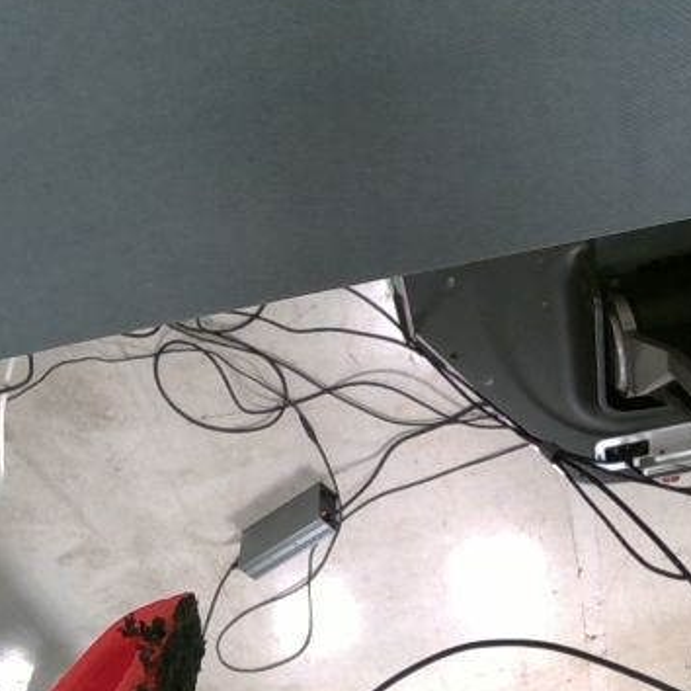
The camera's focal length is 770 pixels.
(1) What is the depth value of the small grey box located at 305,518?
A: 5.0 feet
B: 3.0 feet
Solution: A
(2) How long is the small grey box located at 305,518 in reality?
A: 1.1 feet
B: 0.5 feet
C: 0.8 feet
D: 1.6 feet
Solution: C
